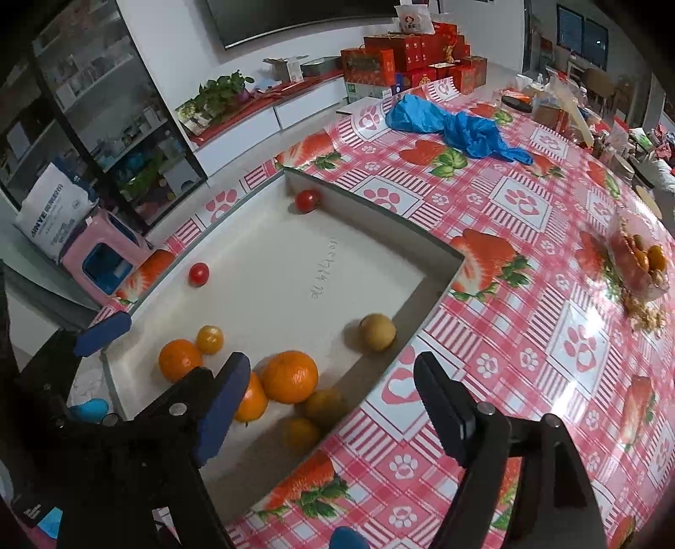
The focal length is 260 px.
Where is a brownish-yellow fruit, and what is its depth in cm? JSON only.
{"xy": [376, 332], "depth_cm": 17.1}
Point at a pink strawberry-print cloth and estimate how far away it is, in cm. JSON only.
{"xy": [527, 237], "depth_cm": 20.8}
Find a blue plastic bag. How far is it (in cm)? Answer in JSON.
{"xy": [456, 123], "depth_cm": 30.3}
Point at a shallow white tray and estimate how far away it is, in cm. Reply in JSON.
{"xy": [295, 270], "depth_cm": 23.2}
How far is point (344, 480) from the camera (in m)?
0.14
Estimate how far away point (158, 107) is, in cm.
84.1
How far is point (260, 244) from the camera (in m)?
0.26
